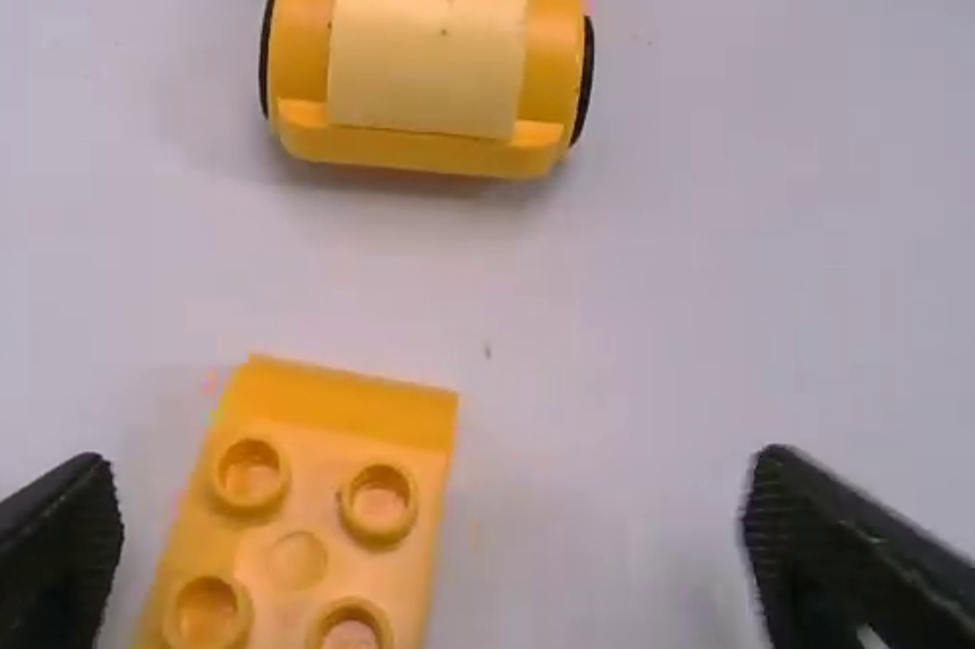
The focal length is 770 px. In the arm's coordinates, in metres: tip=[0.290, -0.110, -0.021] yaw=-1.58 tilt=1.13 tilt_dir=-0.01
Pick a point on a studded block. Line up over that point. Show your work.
Studded block: at (297, 539)
Spot straight below the gripper: (427, 494)
Error right in the picture ≈ -0.016 m
Error up in the picture ≈ -0.006 m
Picture right, in the arm's axes = (cos(yaw), sin(yaw)) = (cos(-1.58), sin(-1.58)) = (-0.009, -1.000)
Picture up, in the arm's axes = (-sin(yaw), cos(yaw)) = (1.000, -0.009)
Move = error right × picture right + error up × picture up = -0.016 × (-0.009, -1.000) + (-0.006) × (1.000, -0.009) = (-0.006, 0.016) m
Goal = tip + move = (0.290, -0.110) + (-0.006, 0.016) = (0.284, -0.094) m
Distance to move = √((-0.006)² + 0.016²) = 0.017 m
Lined up to begin with (within 0.02 m)? 0.017 < 0.02, so yes
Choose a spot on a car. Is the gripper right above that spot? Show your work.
Car: at (431, 26)
Spot straight below the gripper: (427, 494)
Error right in the picture ≈ 0.001 m
Error up in the picture ≈ 0.070 m
Picture right, in the arm's axes = (cos(yaw), sin(yaw)) = (cos(-1.58), sin(-1.58)) = (-0.009, -1.000)
Picture up, in the arm's axes = (-sin(yaw), cos(yaw)) = (1.000, -0.009)
Move = error right × picture right + error up × picture up = 0.001 × (-0.009, -1.000) + 0.070 × (1.000, -0.009) = (0.070, -0.002) m
Goal = tip + move = (0.290, -0.110) + (0.070, -0.002) = (0.360, -0.112) m
Distance to move = √(0.070² + (-0.002)²) = 0.070 m
Lined up (within 0.02 m)? 0.070 ≥ 0.02, so no
